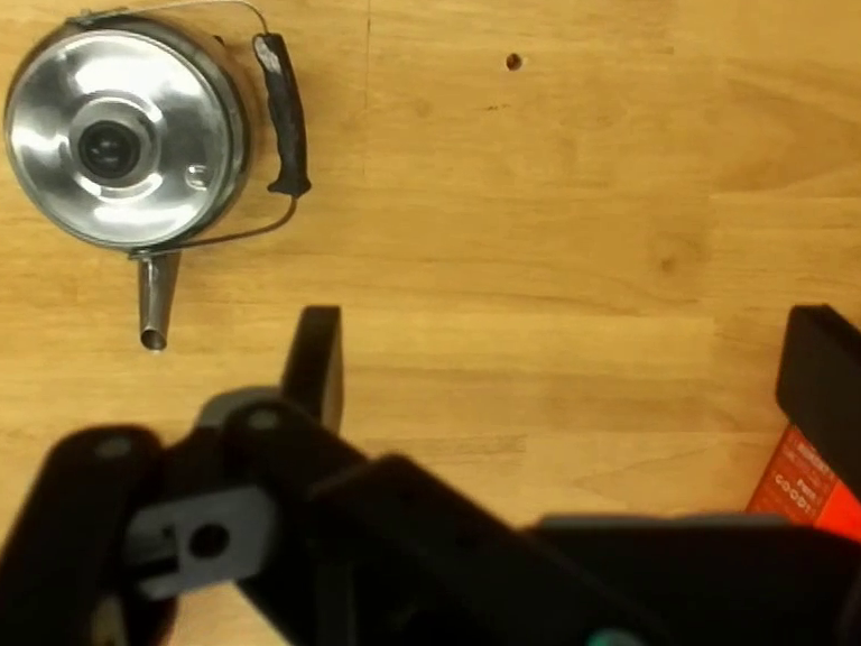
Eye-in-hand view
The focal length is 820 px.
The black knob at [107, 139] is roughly 2.6 cm across.
